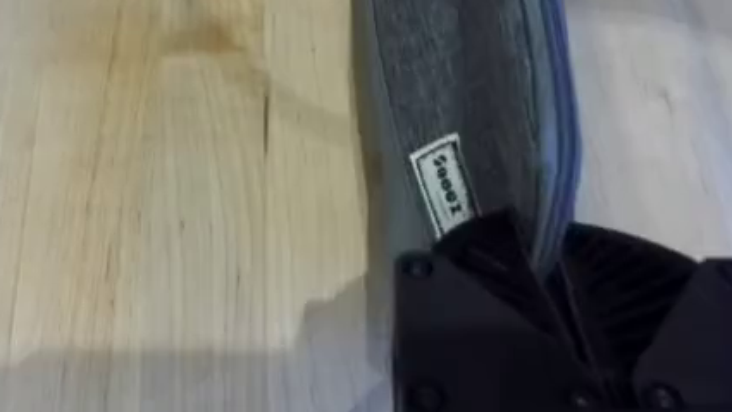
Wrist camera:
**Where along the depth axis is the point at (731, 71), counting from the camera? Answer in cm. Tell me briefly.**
34.6 centimetres or so.

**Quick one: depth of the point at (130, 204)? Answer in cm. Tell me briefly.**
About 25.6 centimetres from the camera.

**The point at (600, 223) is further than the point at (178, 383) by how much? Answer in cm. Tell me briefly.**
Just about 5.9 centimetres.

